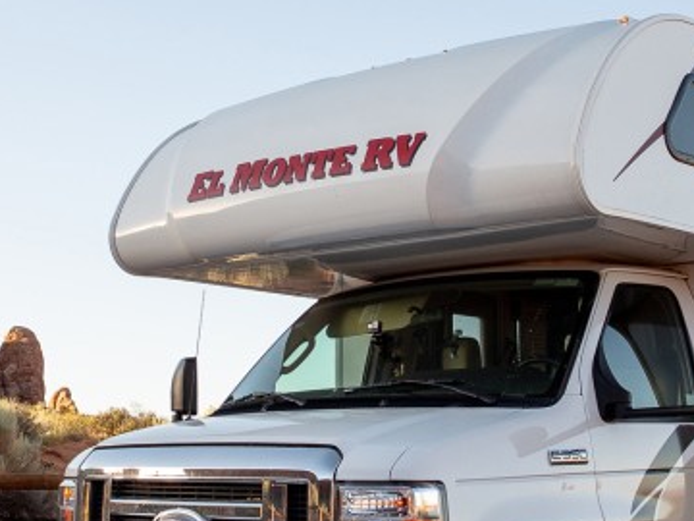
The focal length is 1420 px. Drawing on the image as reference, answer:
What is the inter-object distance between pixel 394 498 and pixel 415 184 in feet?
5.70

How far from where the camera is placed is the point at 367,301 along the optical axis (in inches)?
293

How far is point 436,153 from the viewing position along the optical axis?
657 cm

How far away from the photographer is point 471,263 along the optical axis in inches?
282

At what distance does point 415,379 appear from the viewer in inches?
269

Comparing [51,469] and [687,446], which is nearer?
[687,446]

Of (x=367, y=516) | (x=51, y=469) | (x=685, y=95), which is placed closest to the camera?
(x=367, y=516)

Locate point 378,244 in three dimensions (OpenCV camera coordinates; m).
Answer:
(0.15, -0.08, 6.89)

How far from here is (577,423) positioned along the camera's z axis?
20.6 feet

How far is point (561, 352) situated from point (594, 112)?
1095 millimetres

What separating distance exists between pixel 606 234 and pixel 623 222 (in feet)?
0.38

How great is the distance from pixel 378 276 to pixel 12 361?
132ft

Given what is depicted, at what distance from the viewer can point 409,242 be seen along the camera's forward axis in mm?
6788

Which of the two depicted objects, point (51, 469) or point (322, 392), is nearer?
point (322, 392)

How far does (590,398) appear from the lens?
6418 millimetres

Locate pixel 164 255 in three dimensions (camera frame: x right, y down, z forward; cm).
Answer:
(-100, -3, 779)

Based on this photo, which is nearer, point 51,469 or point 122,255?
point 122,255

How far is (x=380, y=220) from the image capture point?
6.73 m

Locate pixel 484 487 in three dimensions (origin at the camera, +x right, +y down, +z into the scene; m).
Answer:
(0.54, 0.89, 5.65)

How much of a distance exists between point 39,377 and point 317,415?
41.5 metres

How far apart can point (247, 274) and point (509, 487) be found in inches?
104

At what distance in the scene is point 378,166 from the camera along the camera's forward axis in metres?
6.77

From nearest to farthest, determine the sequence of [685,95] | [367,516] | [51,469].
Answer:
[367,516]
[685,95]
[51,469]
